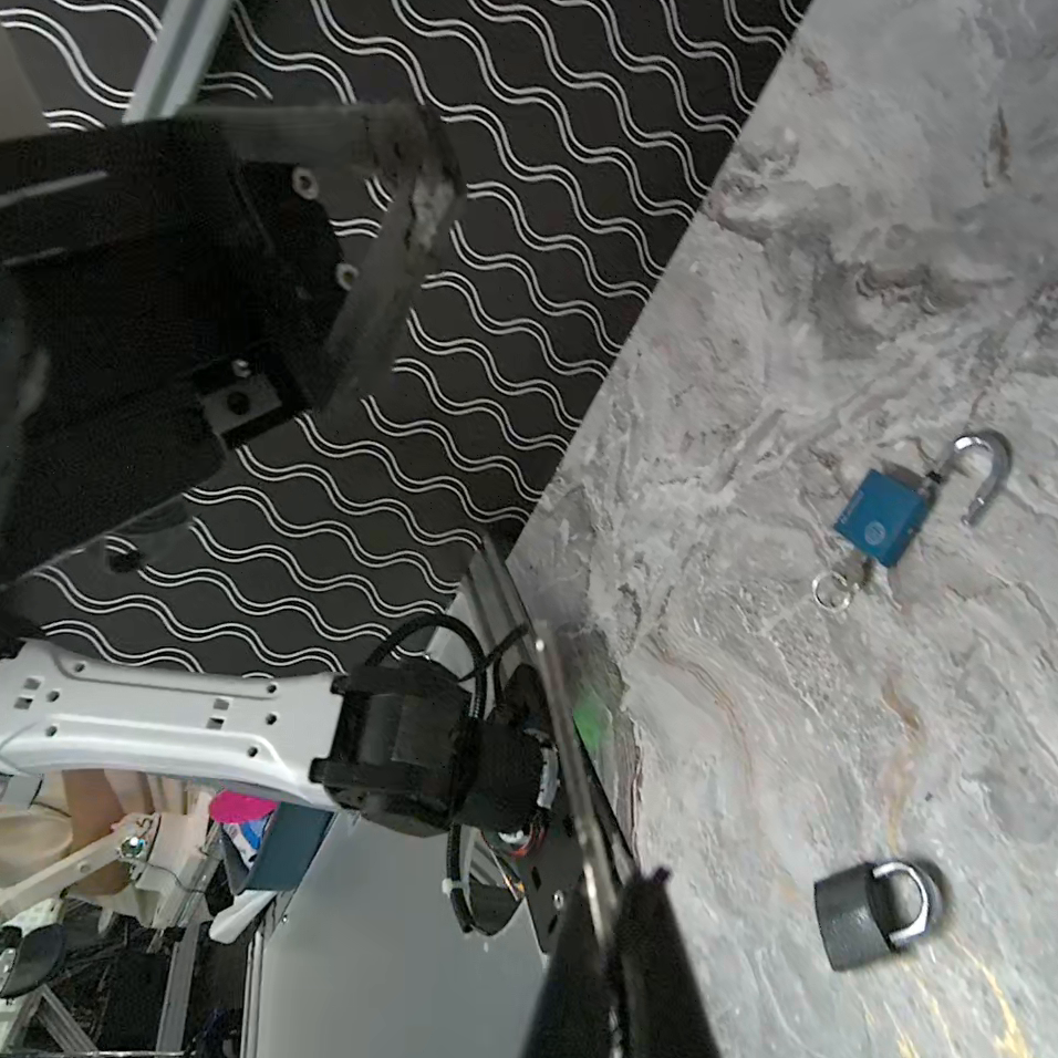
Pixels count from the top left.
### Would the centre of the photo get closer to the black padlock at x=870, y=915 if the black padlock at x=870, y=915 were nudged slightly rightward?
no

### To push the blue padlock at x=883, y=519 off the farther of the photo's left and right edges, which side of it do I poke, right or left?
right

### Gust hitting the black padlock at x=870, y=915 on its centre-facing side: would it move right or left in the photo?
right

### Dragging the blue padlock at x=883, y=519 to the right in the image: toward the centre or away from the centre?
away from the centre

